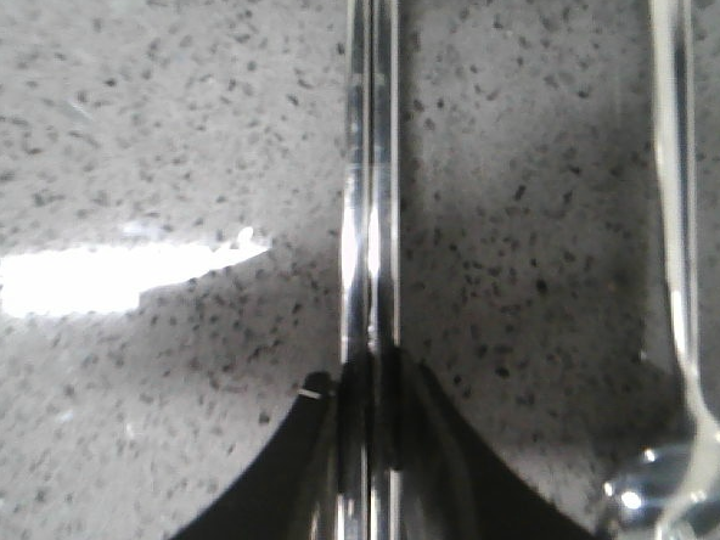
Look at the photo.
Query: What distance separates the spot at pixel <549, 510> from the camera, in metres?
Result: Around 0.071 m
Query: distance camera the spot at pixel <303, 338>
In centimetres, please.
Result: Around 12.9 cm
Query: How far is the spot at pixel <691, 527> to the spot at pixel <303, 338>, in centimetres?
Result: Around 9.9 cm
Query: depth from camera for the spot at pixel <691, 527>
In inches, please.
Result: Around 5.5 in
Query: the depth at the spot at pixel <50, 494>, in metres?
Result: Around 0.138 m
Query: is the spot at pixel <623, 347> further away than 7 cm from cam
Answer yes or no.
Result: Yes
